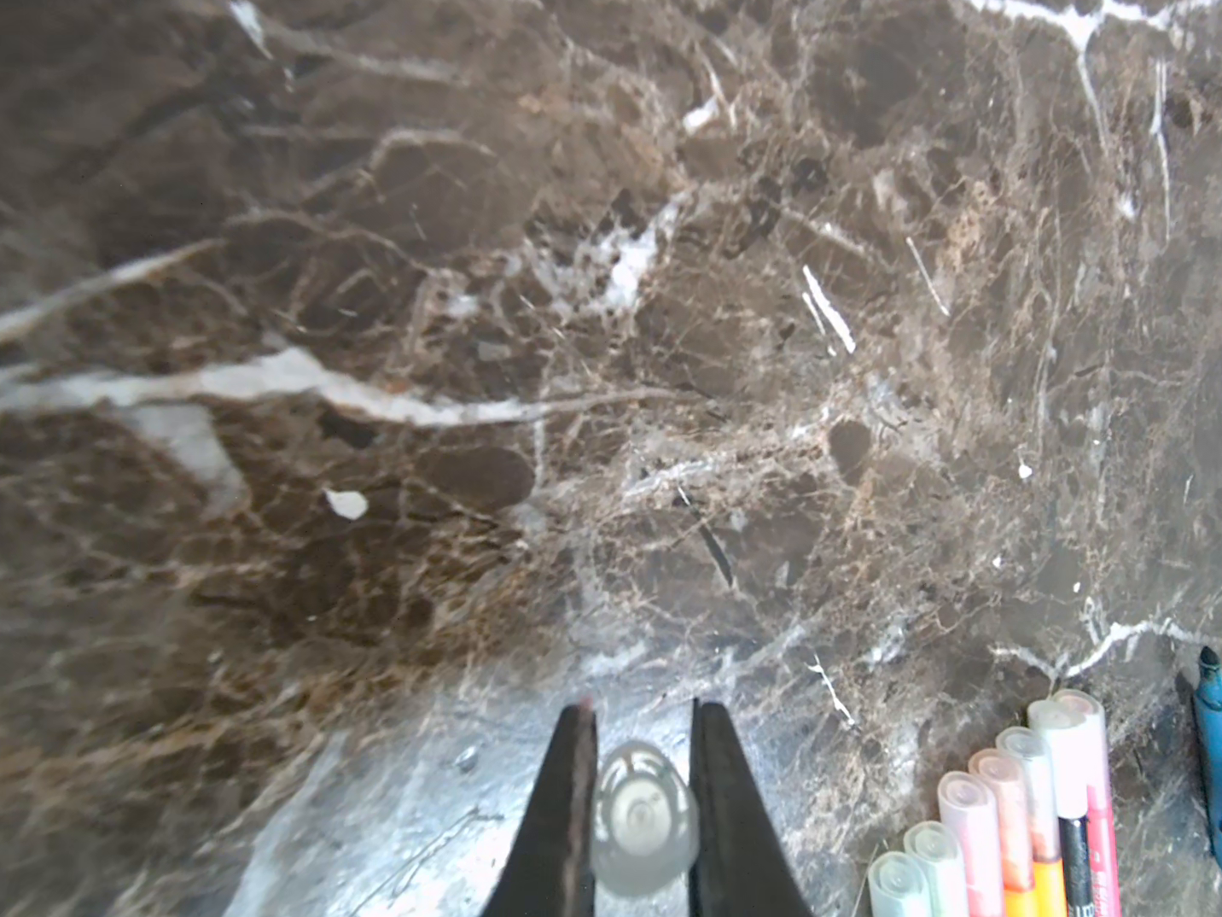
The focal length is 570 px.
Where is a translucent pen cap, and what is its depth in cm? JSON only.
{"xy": [643, 820], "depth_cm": 6.8}
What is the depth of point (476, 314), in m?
0.107
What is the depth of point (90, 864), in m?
0.082
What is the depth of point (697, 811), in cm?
7.0
